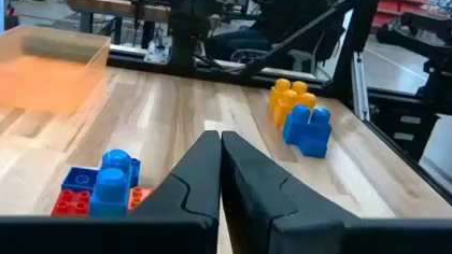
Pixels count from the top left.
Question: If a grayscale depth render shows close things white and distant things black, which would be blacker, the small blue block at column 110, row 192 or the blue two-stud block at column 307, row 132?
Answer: the blue two-stud block

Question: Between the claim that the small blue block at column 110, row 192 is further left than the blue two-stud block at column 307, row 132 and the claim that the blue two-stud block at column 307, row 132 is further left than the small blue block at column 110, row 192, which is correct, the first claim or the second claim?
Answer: the first claim

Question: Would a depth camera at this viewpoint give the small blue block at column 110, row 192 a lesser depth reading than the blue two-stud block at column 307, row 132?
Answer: yes

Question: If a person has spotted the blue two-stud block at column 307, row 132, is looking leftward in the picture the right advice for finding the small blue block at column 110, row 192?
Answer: yes

